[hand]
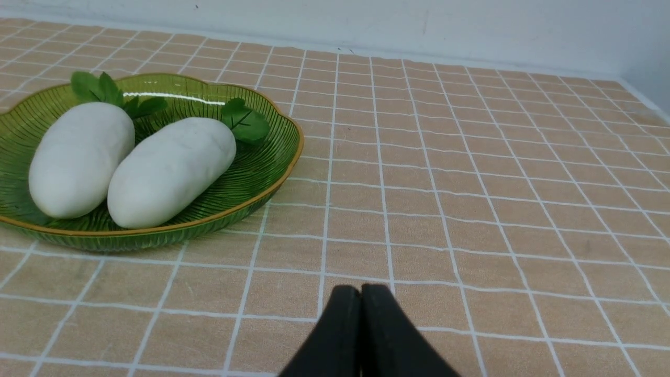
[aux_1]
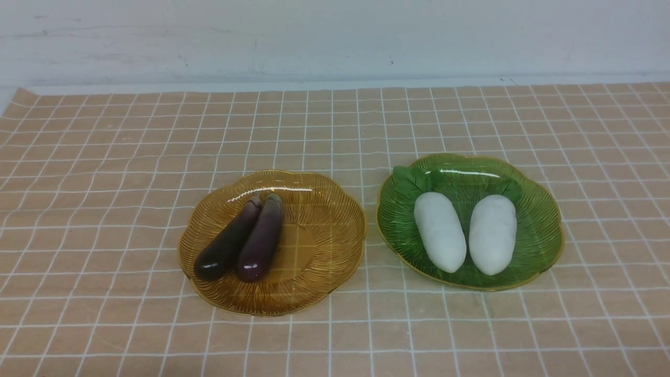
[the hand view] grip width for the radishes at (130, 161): 2.3 in
